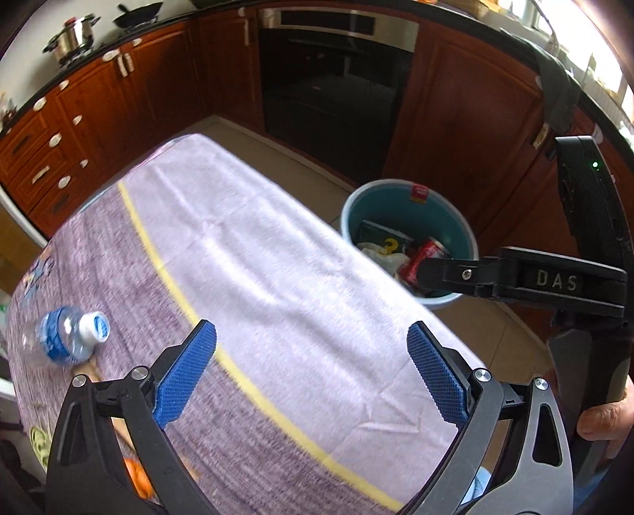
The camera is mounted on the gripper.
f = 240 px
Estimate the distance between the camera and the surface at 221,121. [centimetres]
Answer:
119.8 cm
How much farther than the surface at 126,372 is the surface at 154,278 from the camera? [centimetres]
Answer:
5.5 cm
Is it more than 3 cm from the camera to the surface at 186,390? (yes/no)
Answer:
Yes
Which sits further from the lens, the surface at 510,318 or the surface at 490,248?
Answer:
The surface at 510,318
